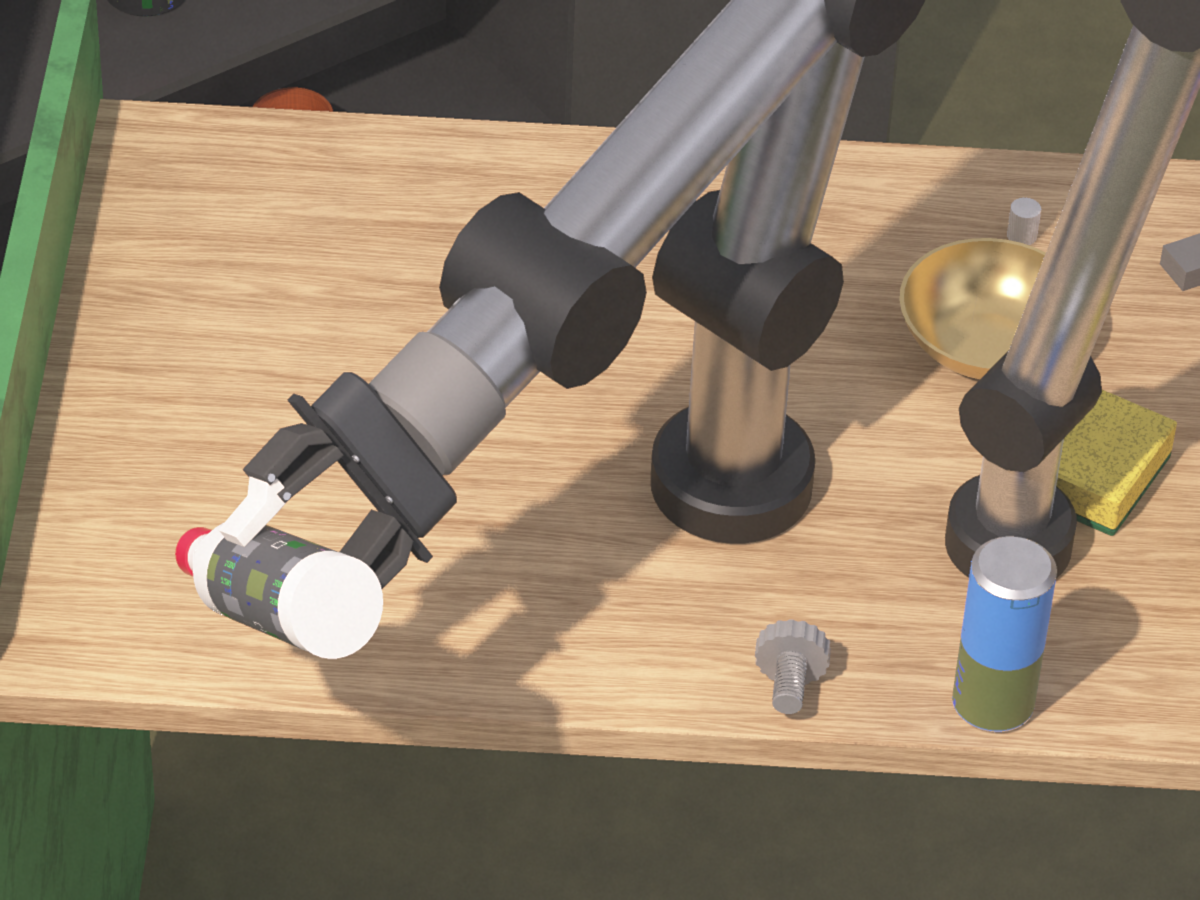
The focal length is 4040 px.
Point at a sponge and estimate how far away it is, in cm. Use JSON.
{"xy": [1113, 460], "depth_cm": 270.1}
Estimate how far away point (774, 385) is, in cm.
261.7
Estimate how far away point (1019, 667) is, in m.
2.529
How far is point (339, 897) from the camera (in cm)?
350.9
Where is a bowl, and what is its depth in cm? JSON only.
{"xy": [969, 300], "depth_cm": 284.6}
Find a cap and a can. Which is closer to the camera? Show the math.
Cap: pixel (1024, 221), depth ≈ 288.0 cm
Can: pixel (1003, 633), depth ≈ 250.5 cm
Comparison: 250.5 < 288.0
Closer: can
